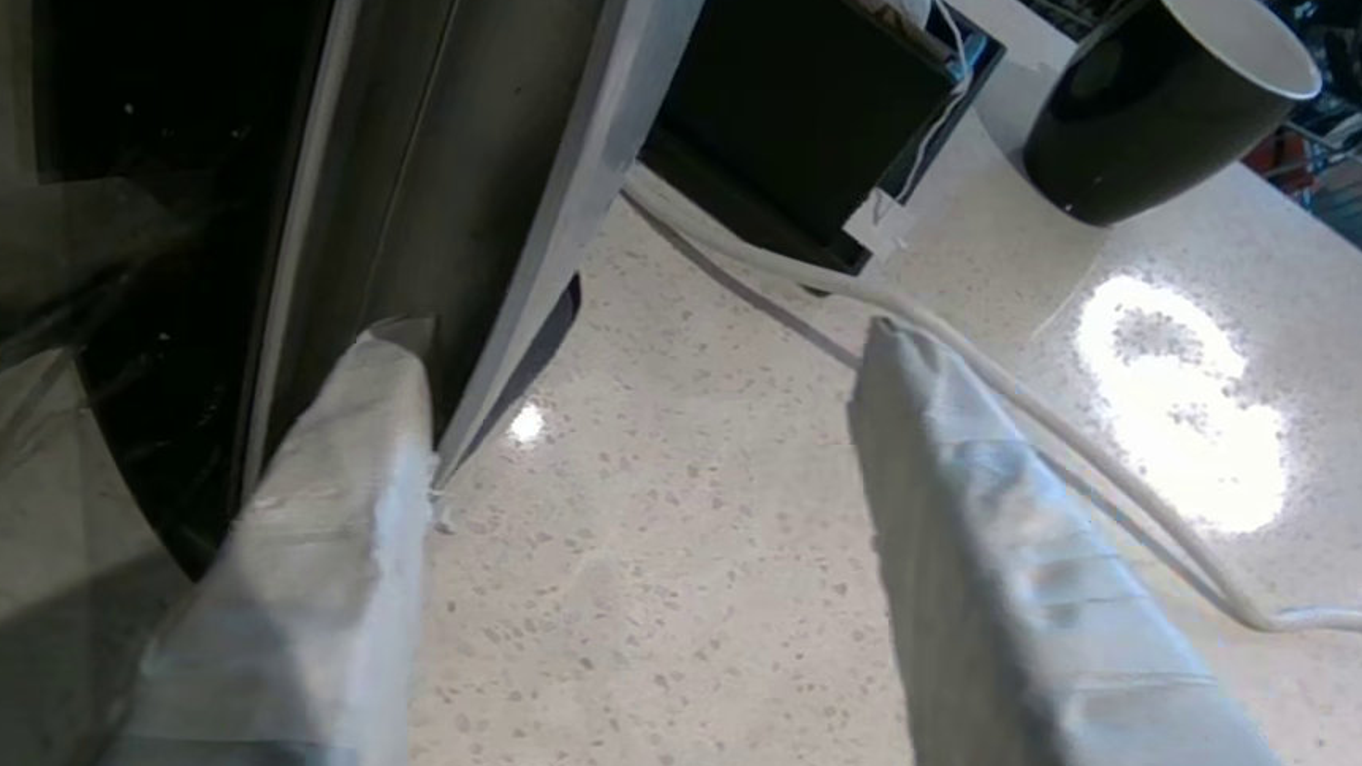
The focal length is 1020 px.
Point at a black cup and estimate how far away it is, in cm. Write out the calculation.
Pixel: (1188, 76)
Opposite edges: (1074, 216), (1255, 2)
Apparent size = √((1255 - 1074)² + (216 - 2)²) = 280 px
Actual size ≈ 13.2 cm
Depth = focal length × actual size / apparent size = 1020 × 13.2 / 280 = 48.1 cm
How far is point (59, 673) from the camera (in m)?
0.20
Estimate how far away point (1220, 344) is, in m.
0.49
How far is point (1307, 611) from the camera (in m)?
0.39
